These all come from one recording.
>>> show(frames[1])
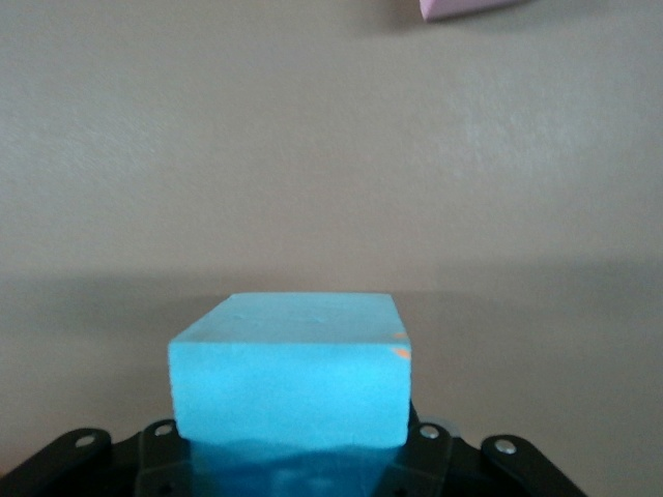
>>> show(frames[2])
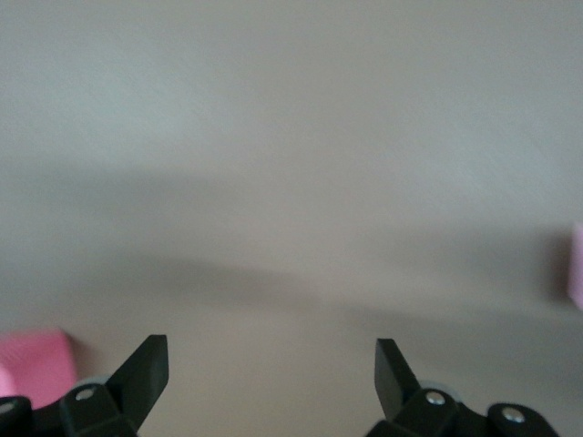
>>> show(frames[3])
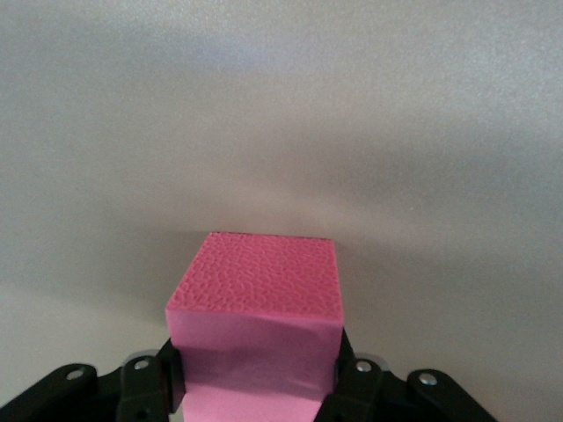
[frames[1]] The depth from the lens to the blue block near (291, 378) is 94 mm.
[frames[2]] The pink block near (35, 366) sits 270 mm from the camera.
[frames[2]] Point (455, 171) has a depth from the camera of 266 mm.
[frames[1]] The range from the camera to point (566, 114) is 201 mm.
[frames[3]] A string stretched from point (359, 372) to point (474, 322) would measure 100 mm.
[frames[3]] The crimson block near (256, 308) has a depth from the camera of 114 mm.
